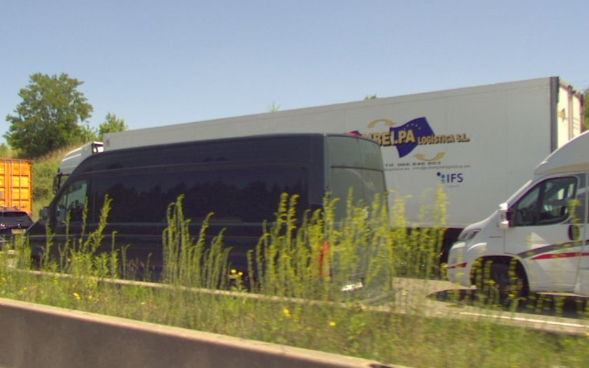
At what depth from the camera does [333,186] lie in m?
7.10

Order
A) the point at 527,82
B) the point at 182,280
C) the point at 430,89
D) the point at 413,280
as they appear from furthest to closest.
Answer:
the point at 430,89, the point at 527,82, the point at 182,280, the point at 413,280

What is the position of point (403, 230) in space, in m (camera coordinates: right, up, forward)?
(0.67, -0.28, 3.97)

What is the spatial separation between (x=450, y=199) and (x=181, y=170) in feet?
16.9

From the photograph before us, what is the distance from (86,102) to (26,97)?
5309 millimetres

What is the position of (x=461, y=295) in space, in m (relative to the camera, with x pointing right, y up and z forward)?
(0.82, -0.55, 3.20)

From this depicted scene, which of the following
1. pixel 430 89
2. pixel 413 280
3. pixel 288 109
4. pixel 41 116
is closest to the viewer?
pixel 413 280

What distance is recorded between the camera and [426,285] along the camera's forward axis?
3058 millimetres

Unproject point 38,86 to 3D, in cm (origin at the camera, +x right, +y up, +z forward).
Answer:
(-2340, 876, 5288)

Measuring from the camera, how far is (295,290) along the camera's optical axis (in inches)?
285

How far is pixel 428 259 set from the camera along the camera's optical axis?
149 inches

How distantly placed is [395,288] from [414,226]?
36 cm

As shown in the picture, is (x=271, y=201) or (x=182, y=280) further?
(x=182, y=280)

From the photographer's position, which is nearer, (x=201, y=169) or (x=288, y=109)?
(x=201, y=169)

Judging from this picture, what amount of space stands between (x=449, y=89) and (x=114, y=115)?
124 ft

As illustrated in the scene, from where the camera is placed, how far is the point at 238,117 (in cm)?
1686

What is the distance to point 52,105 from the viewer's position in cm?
5005

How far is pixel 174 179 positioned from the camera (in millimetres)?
8279

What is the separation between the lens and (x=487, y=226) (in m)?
10.5

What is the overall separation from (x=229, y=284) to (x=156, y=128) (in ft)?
38.5

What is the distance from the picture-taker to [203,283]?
795 centimetres

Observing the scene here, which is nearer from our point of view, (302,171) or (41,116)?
(302,171)

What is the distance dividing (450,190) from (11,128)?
54.8 metres
